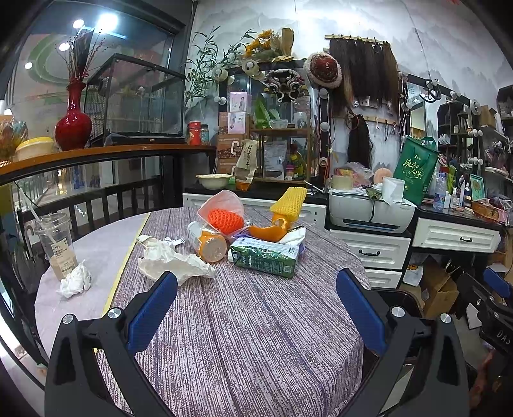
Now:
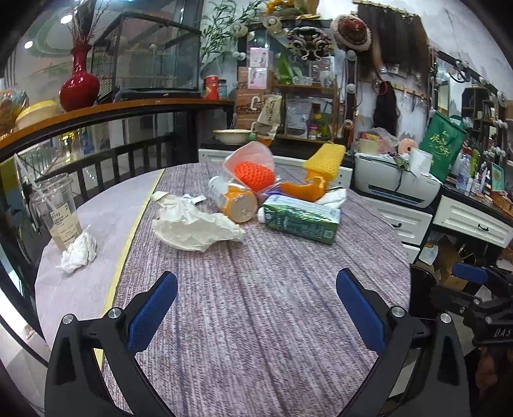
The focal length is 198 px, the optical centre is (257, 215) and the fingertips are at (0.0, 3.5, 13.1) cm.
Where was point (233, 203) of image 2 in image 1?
[206, 245]
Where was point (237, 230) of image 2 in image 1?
[206, 268]
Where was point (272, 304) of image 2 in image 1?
[233, 327]
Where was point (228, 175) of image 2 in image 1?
[203, 221]
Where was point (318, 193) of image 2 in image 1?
[280, 234]
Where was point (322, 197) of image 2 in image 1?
[284, 236]
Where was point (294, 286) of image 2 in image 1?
[253, 313]
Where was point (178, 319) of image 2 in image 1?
[157, 336]
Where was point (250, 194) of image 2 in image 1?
[220, 237]
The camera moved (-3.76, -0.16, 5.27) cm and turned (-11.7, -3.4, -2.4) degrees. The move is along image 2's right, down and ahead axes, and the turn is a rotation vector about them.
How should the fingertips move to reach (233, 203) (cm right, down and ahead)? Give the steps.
Same point in image 1: (206, 245)
Lens distortion: too large to triangulate
Depth by eye ≈ 31.5 cm
Right of the camera = (x - centre x) × depth / focal length = (233 - 257) × 31.5 / 198 = -3.8 cm
Down from the camera = (y - centre y) × depth / focal length = (203 - 215) × 31.5 / 198 = -1.9 cm
From the fingertips = (right, down, depth) - fingertips = (-3.8, -1.9, 31.5) - (0.0, 3.5, 13.1) = (-3.8, -5.4, 18.4) cm
Would closing now pinch that exact spot? no
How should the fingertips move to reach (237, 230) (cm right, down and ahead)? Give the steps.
Same point in image 1: (206, 268)
Lens distortion: too large to triangulate
Depth by eye ≈ 25.7 cm
Right of the camera = (x - centre x) × depth / focal length = (237 - 257) × 25.7 / 198 = -2.6 cm
Down from the camera = (y - centre y) × depth / focal length = (230 - 215) × 25.7 / 198 = 1.9 cm
From the fingertips = (right, down, depth) - fingertips = (-2.6, 1.9, 25.7) - (0.0, 3.5, 13.1) = (-2.6, -1.6, 12.6) cm
Would closing now pinch that exact spot? no
